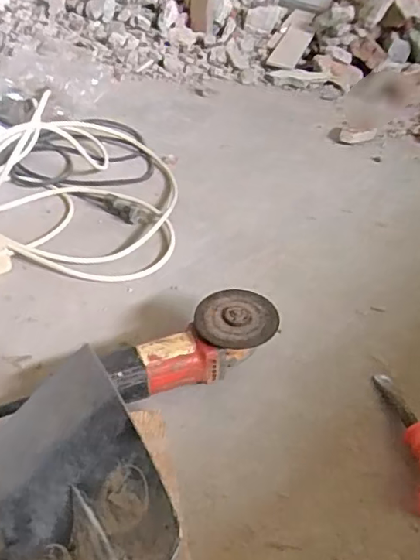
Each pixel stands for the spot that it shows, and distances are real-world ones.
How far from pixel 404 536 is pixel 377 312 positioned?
0.341 metres

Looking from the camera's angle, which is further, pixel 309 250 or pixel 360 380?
pixel 309 250

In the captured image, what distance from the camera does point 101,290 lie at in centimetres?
79.3

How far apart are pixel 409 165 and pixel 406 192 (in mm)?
125

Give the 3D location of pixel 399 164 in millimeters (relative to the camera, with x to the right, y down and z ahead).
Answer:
(418, -254, 1175)

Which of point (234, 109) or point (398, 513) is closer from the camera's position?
point (398, 513)

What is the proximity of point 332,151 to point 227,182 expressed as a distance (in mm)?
298

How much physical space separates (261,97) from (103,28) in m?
0.562

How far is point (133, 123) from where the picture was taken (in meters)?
1.254

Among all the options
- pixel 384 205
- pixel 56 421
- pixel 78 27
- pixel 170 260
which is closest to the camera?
pixel 56 421

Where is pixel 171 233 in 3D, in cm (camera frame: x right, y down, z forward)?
(-6.4, -7.8, 90.5)

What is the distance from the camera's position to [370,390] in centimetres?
66.2

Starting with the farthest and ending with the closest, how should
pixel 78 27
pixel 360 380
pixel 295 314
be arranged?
pixel 78 27
pixel 295 314
pixel 360 380

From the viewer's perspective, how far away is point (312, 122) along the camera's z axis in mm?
1313

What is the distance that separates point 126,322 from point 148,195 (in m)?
0.368

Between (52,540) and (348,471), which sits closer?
(52,540)

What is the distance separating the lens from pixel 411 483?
21.99 inches

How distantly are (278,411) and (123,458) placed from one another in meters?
0.253

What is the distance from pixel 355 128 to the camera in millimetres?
1269

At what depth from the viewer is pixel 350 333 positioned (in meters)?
0.746

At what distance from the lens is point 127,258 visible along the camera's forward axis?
842 mm

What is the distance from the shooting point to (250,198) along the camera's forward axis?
1.020 metres

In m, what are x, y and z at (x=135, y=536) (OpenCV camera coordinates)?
(-0.057, 0.196, 0.397)
